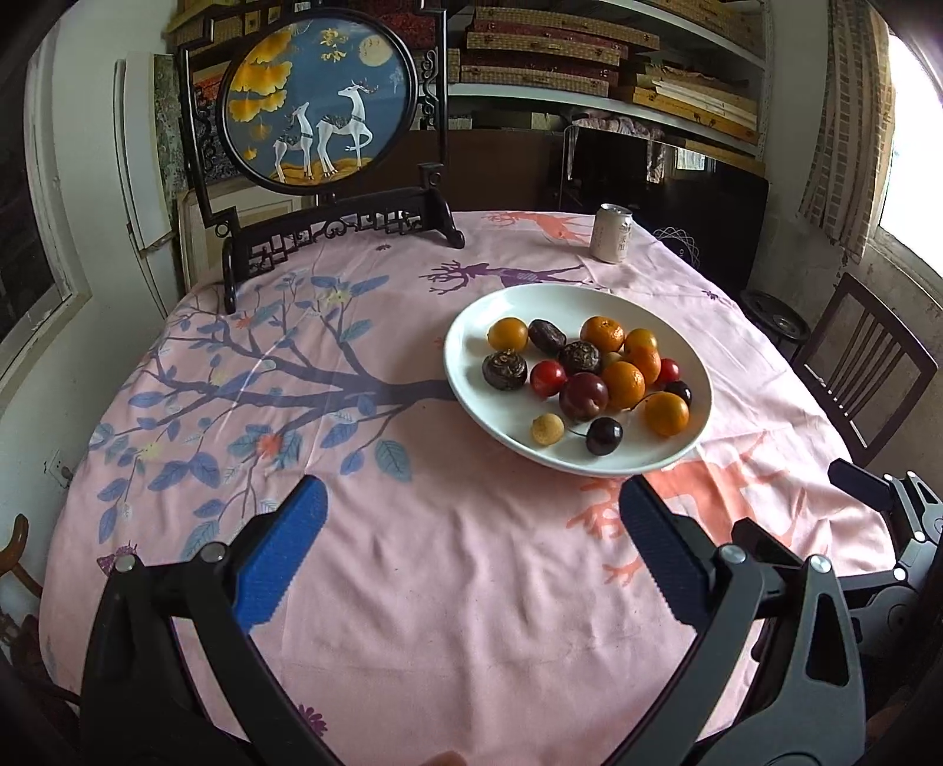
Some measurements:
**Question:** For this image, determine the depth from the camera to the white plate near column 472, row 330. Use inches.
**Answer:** Somewhere near 14.1 in.

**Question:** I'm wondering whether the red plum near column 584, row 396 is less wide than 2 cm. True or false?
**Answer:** False

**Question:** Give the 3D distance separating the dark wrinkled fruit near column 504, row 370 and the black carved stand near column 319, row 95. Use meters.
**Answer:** They're about 0.468 m apart.

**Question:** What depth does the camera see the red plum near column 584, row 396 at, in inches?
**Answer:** Estimated at 10.7 in.

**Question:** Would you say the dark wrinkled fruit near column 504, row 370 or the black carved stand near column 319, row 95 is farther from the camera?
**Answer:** The black carved stand sits farther back.

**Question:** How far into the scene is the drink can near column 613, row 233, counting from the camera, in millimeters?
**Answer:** Its depth is about 515 mm.

